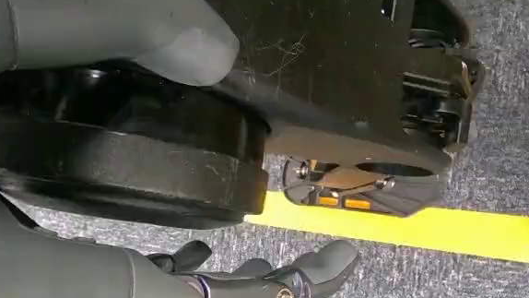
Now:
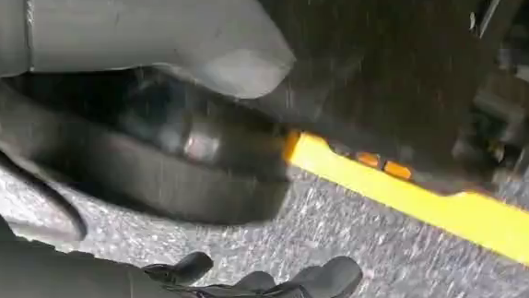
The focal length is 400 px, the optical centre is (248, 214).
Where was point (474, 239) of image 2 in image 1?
[445, 248]
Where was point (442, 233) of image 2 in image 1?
[416, 251]
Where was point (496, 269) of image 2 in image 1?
[475, 272]
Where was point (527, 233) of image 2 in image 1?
[490, 230]
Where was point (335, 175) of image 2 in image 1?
[300, 224]
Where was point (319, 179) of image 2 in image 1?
[287, 231]
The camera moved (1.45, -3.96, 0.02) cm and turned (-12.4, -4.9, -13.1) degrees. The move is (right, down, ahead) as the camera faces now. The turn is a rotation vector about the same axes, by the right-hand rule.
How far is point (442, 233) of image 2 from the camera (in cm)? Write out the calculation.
In image 1: (416, 251)
Lens distortion: small
Corrected for the turn = (416, 251) rotated by (12.4, 4.9, 13.1) degrees = (453, 207)
Disparity in y = 207 − 233 = -26 px
Pixels from centre = 207 − 214 = -7 px
Depth = (focal length × move down − pixels from centre × move ahead) ÷ disparity = (400 × (-3.96) − (-7) × 0.02) ÷ (-26) = (-1584 − (-0.14)) ÷ (-26) = -1583.86 ÷ (-26) = 60.9 cm
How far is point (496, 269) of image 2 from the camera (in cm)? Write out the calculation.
In image 1: (475, 272)
Lens distortion: small
Corrected for the turn = (475, 272) rotated by (12.4, 4.9, 13.1) degrees = (507, 242)
Disparity in y = 242 − 269 = -27 px
Pixels from centre = 242 − 214 = 28 px
Depth = (focal length × move down − pixels from centre × move ahead) ÷ disparity = (400 × (-3.96) − 28 × 0.02) ÷ (-27) = (-1584 − 0.56) ÷ (-27) = -1584.56 ÷ (-27) = 58.7 cm
